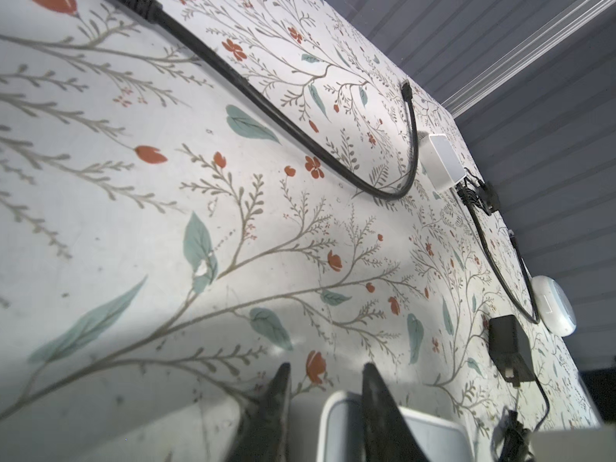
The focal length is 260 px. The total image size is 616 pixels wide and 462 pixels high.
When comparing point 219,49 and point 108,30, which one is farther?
point 219,49

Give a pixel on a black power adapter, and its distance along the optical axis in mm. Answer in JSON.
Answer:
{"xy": [510, 347], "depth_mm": 227}

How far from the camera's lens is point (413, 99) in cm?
43.1

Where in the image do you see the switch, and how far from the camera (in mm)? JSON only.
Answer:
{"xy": [430, 436], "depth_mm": 111}

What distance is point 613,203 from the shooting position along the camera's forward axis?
46.9 cm

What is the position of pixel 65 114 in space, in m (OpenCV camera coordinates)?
(-0.079, -0.036, 0.092)

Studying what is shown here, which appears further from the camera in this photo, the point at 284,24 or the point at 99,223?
the point at 284,24

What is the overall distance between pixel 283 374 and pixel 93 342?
54 mm

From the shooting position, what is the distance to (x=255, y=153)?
14.0cm

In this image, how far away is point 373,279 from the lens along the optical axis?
16.5cm

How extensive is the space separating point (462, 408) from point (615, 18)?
76.0cm

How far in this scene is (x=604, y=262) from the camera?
0.48 m

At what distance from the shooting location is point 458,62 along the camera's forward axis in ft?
1.78

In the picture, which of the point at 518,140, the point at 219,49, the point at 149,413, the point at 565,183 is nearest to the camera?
the point at 149,413

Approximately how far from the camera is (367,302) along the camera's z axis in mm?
152

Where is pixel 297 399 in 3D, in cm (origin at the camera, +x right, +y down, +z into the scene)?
(-0.4, 6.2, 10.3)

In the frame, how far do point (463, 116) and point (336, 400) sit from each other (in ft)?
2.58

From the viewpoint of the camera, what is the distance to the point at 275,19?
0.696ft

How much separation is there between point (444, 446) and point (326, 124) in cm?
19.7
